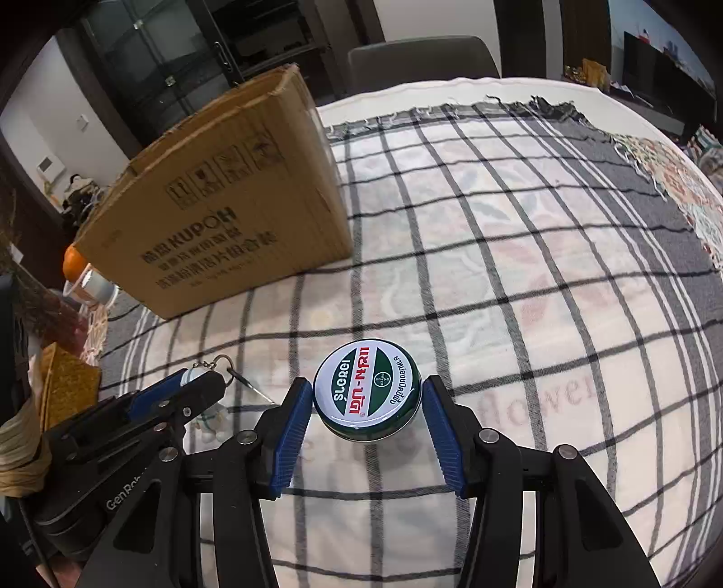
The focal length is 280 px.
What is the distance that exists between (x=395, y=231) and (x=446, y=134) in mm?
198

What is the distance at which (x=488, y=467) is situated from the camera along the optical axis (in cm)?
6.4

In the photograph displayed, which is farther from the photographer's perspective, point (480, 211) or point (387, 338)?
point (480, 211)

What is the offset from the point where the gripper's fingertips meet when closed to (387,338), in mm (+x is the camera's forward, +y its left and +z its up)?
(63, -14, 18)

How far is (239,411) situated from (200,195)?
0.526 ft

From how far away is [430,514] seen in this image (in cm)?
12.9

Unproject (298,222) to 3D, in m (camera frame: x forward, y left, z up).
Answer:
(0.188, 0.048, 0.063)

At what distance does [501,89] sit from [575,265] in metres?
0.476

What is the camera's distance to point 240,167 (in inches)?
5.49

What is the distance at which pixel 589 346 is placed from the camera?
14.8cm

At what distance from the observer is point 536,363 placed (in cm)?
15.6

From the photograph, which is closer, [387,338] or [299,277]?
[387,338]

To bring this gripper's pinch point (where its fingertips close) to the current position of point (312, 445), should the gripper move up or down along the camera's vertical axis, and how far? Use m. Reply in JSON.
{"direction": "down", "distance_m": 0.052}

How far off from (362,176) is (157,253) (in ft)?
0.758

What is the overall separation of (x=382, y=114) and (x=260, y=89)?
0.260 meters

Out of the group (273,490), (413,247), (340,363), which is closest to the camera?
(273,490)

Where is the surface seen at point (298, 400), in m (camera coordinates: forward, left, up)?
(0.098, 0.025, -0.033)

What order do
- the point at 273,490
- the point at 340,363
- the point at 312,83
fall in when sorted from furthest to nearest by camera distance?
1. the point at 312,83
2. the point at 340,363
3. the point at 273,490

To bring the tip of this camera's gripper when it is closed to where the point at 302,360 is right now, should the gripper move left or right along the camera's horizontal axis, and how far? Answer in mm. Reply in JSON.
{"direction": "left", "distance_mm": 48}

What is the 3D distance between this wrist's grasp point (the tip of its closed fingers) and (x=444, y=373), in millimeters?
64

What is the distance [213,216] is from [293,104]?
3.65 inches

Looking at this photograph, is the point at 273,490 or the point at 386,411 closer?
the point at 273,490

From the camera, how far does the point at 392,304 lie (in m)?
0.204

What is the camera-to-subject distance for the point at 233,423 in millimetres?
188

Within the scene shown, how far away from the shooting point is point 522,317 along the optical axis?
0.568 feet

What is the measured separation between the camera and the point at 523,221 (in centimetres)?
21.1

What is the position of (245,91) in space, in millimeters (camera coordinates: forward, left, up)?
(193, 119, 219)
